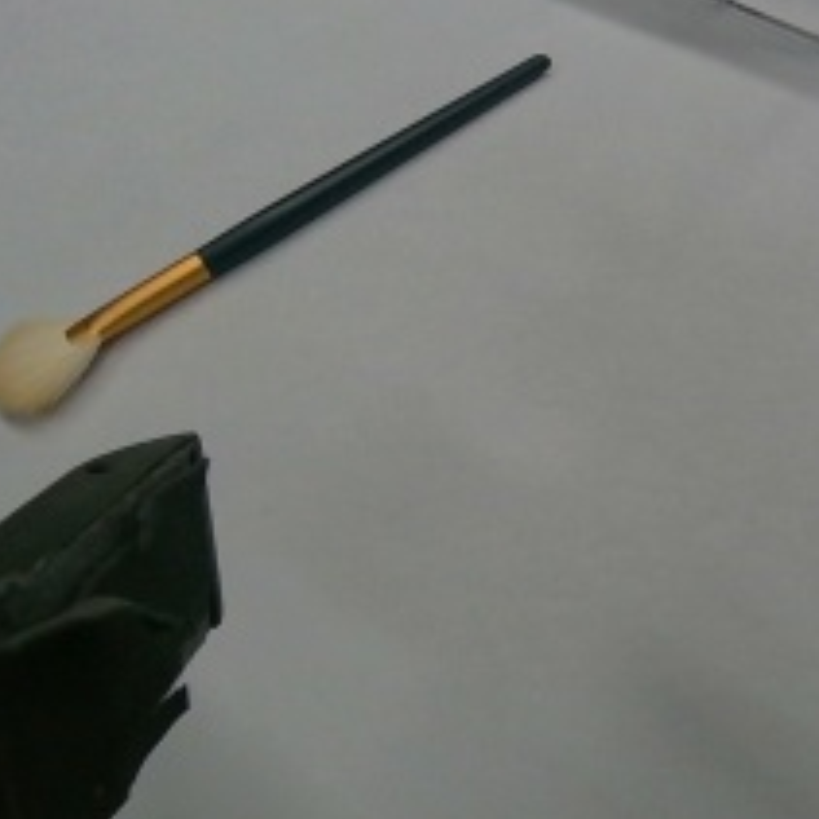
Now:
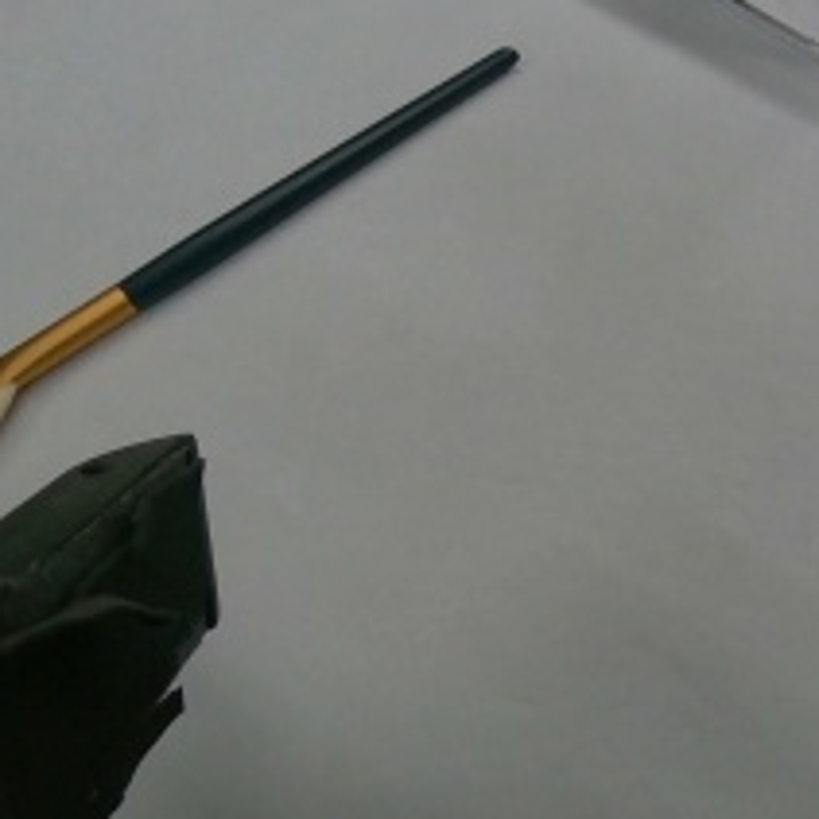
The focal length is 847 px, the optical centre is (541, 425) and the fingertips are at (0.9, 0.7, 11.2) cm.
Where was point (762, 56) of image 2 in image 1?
[771, 51]
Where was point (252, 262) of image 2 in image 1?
[313, 235]
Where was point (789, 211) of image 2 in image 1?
[803, 173]
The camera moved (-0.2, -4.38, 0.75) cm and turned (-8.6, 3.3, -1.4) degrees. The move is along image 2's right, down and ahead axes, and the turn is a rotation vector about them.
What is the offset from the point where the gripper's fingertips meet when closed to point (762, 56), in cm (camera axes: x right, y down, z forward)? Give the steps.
In image 1: (771, 51)
Lens distortion: small
Corrected for the turn = (771, 51) rotated by (8.6, -3.3, 1.4) degrees = (747, -100)
Parallax in y = -100 - 56 = -156 px
Pixels from centre = -100 - 425 = -525 px
Depth = (focal length × move down - pixels from centre × move ahead) / parallax = (847 × (-4.38) - (-525) × 0.75) / (-156) = (-3709.86 - (-393.75)) / (-156) = -3316.11 / (-156) = 21.3 cm
Right of the camera = (x - centre x) × depth / focal length = (762 - 541) × 21.3 / 847 = 5.6 cm
Down from the camera = (y - centre y) × depth / focal length = (56 - 425) × 21.3 / 847 = -9.3 cm
Offset = (right, down, depth) - fingertips = (5.6, -9.3, 21.3) - (0.9, 0.7, 11.2) = (4.7, -10.0, 10.1) cm
Would closing now pinch that exact spot? no
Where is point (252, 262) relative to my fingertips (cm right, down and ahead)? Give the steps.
In image 1: (313, 235)
Lens distortion: small
Corrected for the turn = (313, 235) rotated by (8.6, -3.3, 1.4) degrees = (254, 84)
Parallax in y = 84 - 262 = -178 px
Pixels from centre = 84 - 425 = -341 px
Depth = (focal length × move down - pixels from centre × move ahead) / parallax = (847 × (-4.38) - (-341) × 0.75) / (-178) = (-3709.86 - (-255.75)) / (-178) = -3454.11 / (-178) = 19.4 cm
Right of the camera = (x - centre x) × depth / focal length = (252 - 541) × 19.4 / 847 = -6.6 cm
Down from the camera = (y - centre y) × depth / focal length = (262 - 425) × 19.4 / 847 = -3.7 cm
Offset = (right, down, depth) - fingertips = (-6.6, -3.7, 19.4) - (0.9, 0.7, 11.2) = (-7.5, -4.4, 8.2) cm
Would closing now pinch that exact spot? no
